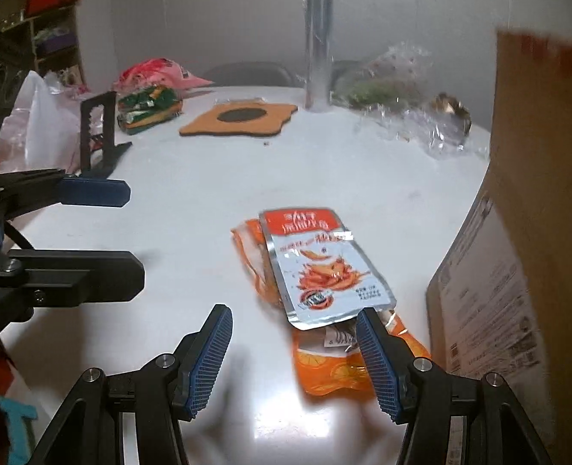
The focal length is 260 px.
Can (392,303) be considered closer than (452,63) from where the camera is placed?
Yes

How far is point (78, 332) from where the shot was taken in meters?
0.149

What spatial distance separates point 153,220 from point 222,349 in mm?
191

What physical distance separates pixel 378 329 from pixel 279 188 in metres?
0.210

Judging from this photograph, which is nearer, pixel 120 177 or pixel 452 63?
pixel 120 177

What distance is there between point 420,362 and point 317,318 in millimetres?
70

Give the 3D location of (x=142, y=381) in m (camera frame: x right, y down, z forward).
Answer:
(-0.045, 0.045, 0.063)

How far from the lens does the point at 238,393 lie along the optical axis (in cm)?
13.0

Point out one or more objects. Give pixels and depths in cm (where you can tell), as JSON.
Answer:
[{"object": "black stand", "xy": [97, 137], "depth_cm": 33.1}, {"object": "cardboard box", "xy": [548, 253]}, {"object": "orange packet", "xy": [334, 360], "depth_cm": 13.5}]

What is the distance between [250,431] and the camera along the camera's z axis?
112mm

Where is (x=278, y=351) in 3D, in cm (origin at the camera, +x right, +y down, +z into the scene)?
(-0.5, 7.3, 15.1)

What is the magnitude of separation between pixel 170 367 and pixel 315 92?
51.8 cm

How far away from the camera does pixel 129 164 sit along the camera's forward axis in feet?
1.150

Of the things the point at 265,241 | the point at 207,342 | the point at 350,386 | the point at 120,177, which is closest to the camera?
the point at 207,342

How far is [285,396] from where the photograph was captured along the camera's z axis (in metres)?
0.129

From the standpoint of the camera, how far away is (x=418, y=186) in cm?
29.1

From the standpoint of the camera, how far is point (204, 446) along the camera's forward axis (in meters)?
0.104

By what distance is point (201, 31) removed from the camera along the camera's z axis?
0.944 metres
